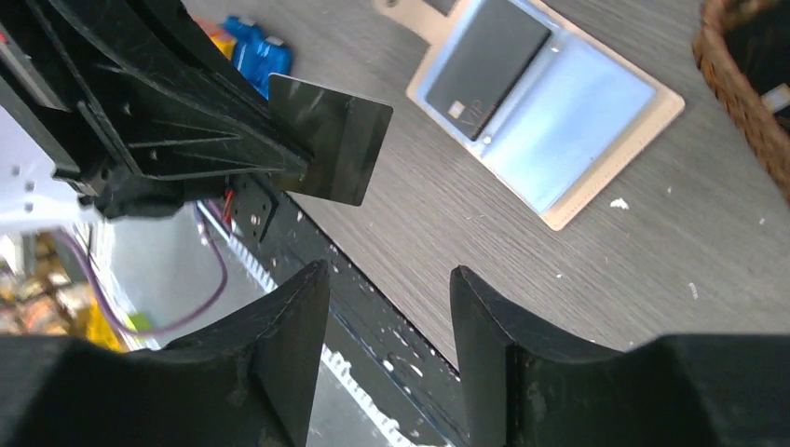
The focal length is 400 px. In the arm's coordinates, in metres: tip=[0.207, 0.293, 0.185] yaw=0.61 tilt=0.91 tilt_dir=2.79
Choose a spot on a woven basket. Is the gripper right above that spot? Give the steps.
Woven basket: at (742, 42)
Going straight down, the gripper lands at: (535, 215)
Error right in the picture ≈ 0.100 m
Error up in the picture ≈ 0.098 m
Picture right, in the arm's axes = (cos(yaw), sin(yaw)) = (cos(0.61), sin(0.61)) = (0.820, 0.573)
Picture up, in the arm's axes = (-sin(yaw), cos(yaw)) = (-0.573, 0.820)
Move = error right × picture right + error up × picture up = 0.100 × (0.820, 0.573) + 0.098 × (-0.573, 0.820) = (0.026, 0.138) m
New position = tip + move = (0.207, 0.293) + (0.026, 0.138) = (0.233, 0.431) m
Distance to move = √(0.026² + 0.138²) = 0.140 m
Lined up (within 0.02 m)? 0.140 ≥ 0.02, so no
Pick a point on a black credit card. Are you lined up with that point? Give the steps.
Black credit card: at (500, 44)
Going straight down, the gripper lands at: (535, 215)
Error right in the picture ≈ -0.025 m
Error up in the picture ≈ 0.115 m
Picture right, in the arm's axes = (cos(yaw), sin(yaw)) = (cos(0.61), sin(0.61)) = (0.820, 0.573)
Picture up, in the arm's axes = (-sin(yaw), cos(yaw)) = (-0.573, 0.820)
Move = error right × picture right + error up × picture up = -0.025 × (0.820, 0.573) + 0.115 × (-0.573, 0.820) = (-0.086, 0.080) m
New position = tip + move = (0.207, 0.293) + (-0.086, 0.080) = (0.121, 0.373) m
Distance to move = √((-0.086)² + 0.080²) = 0.117 m
Lined up (within 0.02 m)? 0.117 ≥ 0.02, so no
